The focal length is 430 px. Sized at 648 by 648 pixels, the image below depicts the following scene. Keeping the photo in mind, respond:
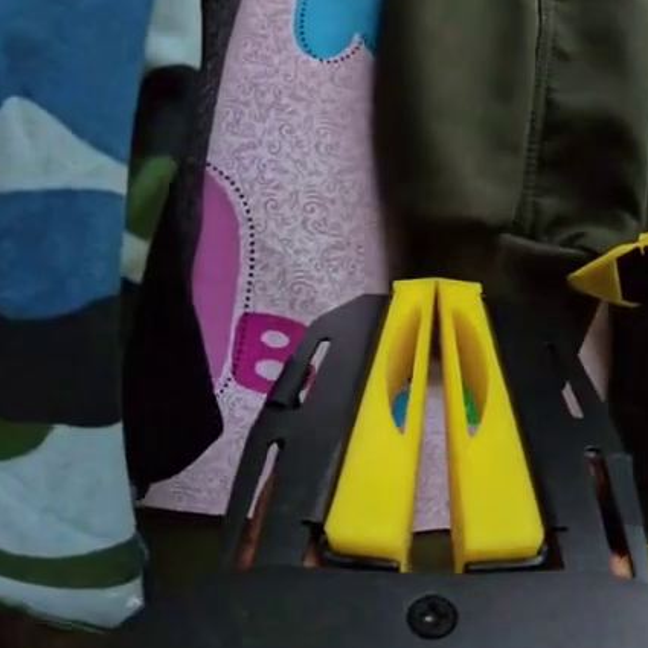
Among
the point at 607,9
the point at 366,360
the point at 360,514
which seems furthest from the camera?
the point at 607,9

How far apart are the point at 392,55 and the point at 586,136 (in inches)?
3.95

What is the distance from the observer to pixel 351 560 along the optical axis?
0.211 ft

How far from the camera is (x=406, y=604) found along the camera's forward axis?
5.0 centimetres

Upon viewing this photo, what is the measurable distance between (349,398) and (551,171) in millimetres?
158

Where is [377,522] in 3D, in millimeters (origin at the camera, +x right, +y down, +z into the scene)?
(8, 33, 66)

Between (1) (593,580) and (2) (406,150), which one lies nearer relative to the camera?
(1) (593,580)

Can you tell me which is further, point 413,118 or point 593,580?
point 413,118

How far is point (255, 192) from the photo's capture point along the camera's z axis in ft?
0.623

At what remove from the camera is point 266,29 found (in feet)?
0.592

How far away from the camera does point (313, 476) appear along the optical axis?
0.074m

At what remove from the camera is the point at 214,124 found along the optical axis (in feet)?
0.601

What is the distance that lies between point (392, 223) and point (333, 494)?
0.152 m

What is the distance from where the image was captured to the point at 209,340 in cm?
19.6

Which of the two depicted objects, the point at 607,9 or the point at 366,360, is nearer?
the point at 366,360

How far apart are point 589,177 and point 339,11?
0.500 ft

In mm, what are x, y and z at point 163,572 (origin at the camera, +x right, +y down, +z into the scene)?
(-93, 135, 209)

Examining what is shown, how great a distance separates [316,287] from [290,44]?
0.393 ft

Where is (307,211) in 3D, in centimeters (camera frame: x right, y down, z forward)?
(-0.9, -5.2, 19.3)

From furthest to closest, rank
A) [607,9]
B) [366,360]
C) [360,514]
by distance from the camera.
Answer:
1. [607,9]
2. [366,360]
3. [360,514]

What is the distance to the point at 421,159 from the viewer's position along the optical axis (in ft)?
0.563

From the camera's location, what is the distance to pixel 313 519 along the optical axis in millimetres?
68

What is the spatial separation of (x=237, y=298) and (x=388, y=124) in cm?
10.7
